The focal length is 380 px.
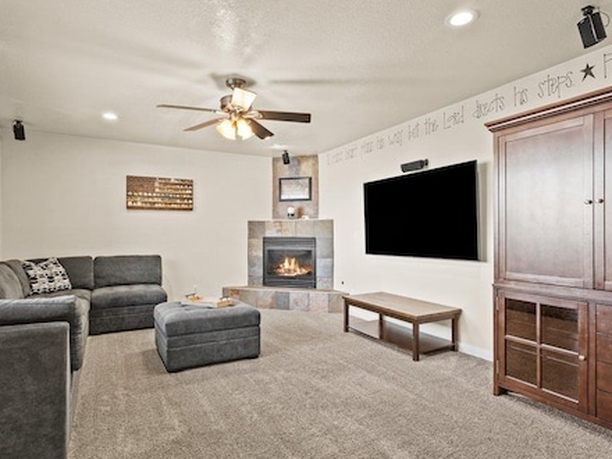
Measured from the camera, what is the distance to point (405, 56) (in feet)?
9.37

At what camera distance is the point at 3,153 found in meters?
4.84

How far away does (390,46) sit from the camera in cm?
270

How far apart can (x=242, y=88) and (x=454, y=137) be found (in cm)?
219

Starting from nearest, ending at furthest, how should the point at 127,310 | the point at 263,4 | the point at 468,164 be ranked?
1. the point at 263,4
2. the point at 468,164
3. the point at 127,310

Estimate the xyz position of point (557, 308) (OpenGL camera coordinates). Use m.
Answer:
(1.64, -0.51, -2.47)

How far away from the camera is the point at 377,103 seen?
391 centimetres

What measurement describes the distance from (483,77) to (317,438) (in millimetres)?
3099

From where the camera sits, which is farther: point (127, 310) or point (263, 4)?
point (127, 310)

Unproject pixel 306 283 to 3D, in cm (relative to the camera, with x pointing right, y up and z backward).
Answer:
(0, -87, -609)

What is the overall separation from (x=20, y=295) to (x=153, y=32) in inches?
120

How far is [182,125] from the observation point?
15.2 ft

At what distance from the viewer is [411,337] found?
4.15 meters

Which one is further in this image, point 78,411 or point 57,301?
point 78,411

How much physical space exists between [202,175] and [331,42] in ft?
12.8

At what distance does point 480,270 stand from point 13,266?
4991mm

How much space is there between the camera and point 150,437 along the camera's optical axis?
219 cm

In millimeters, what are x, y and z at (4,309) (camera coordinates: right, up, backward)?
(-1475, -392, -1828)

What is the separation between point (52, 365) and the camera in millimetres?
1839

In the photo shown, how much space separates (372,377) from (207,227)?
3.89 meters

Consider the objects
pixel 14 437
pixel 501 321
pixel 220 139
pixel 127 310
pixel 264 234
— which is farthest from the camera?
pixel 264 234

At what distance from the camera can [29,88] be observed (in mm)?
3445

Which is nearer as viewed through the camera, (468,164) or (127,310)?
(468,164)
